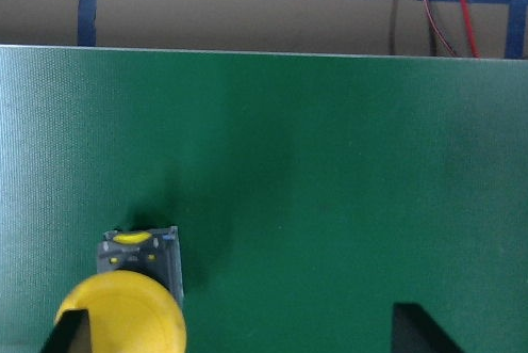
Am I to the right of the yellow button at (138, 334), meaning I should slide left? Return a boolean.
true

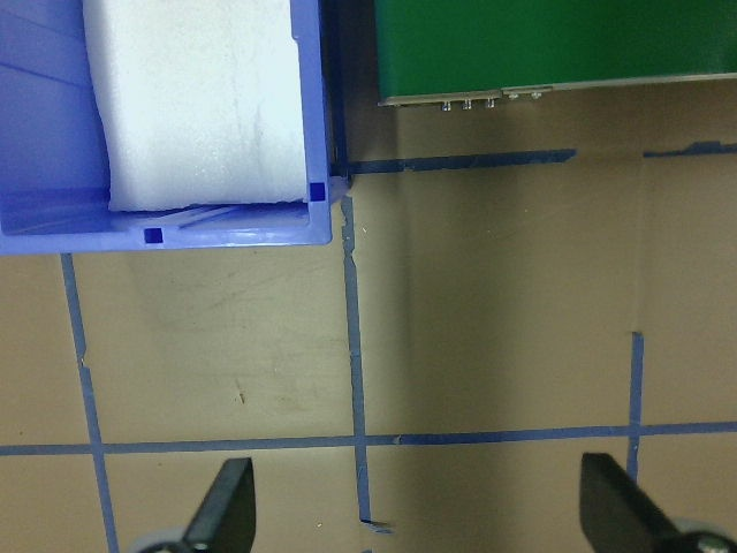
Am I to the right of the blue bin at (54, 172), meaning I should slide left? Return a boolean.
true

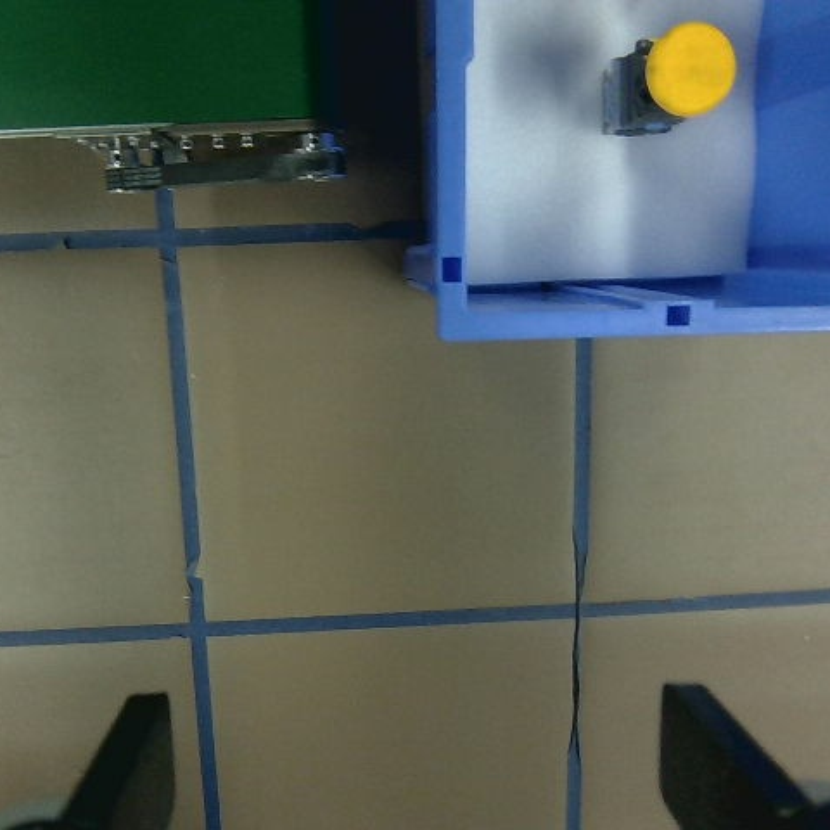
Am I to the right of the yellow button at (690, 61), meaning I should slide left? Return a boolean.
false

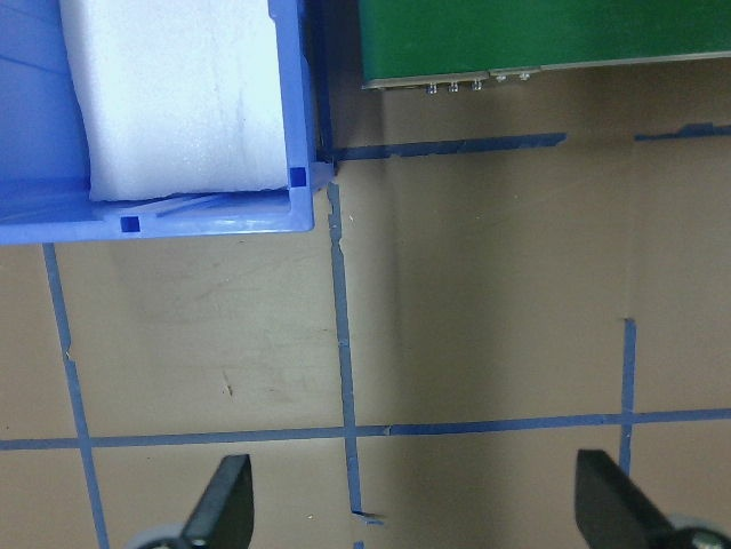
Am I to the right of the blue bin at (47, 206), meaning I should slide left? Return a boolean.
true

